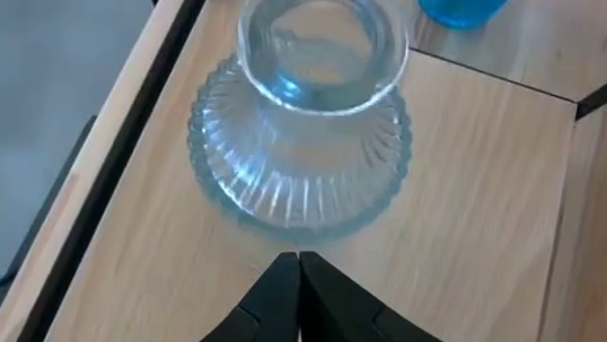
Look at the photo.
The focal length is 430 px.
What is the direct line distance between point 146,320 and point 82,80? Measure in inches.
The distance is about 45.6 in.

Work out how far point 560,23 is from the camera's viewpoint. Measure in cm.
I'd say 29.2 cm.

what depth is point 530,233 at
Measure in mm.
Roughly 197 mm.

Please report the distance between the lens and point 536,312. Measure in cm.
Depth: 18.6 cm.

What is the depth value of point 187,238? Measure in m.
Close to 0.178 m.

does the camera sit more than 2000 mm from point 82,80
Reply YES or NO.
NO

